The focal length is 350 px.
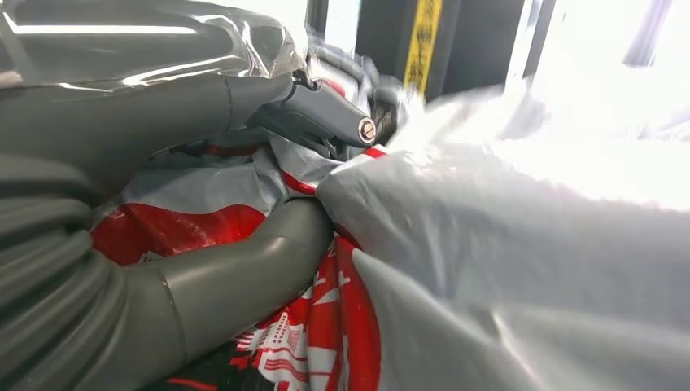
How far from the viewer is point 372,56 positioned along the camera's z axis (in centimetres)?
34.9
